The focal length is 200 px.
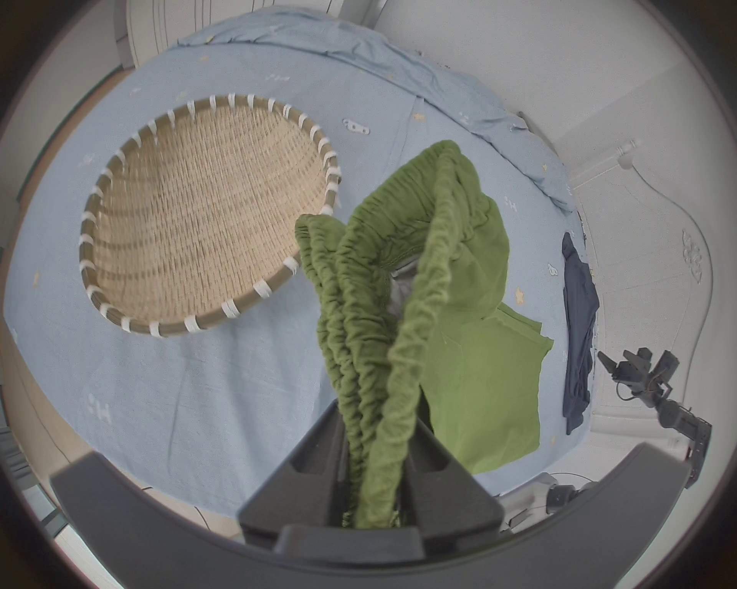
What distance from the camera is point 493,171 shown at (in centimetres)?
41.5

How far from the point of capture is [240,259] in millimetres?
191

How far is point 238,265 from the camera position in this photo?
189mm

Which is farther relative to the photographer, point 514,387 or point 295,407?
point 514,387

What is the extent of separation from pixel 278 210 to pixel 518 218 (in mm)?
529

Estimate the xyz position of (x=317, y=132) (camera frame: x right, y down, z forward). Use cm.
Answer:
(-5.6, -18.0, 18.0)

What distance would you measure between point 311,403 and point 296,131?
12.35 inches

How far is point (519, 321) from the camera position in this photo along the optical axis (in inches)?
12.58

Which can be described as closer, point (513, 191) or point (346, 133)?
point (346, 133)

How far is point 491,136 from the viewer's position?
0.430 m

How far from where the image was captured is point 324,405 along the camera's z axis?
7.81 inches

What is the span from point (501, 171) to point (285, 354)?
66.1 cm

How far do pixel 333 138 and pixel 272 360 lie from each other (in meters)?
0.330

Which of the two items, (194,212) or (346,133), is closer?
(194,212)

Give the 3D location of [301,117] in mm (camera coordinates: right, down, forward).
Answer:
(-78, -208, 178)

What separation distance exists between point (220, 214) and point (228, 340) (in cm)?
14.7

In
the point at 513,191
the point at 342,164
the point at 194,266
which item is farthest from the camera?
the point at 513,191

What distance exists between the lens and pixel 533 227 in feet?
1.427

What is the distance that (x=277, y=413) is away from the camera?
0.180 metres

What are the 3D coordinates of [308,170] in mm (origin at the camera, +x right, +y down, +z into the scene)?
(-69, -145, 202)

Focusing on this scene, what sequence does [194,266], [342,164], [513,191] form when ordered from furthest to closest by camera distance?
[513,191], [342,164], [194,266]

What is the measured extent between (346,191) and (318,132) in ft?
0.283

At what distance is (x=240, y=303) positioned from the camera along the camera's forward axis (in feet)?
0.398
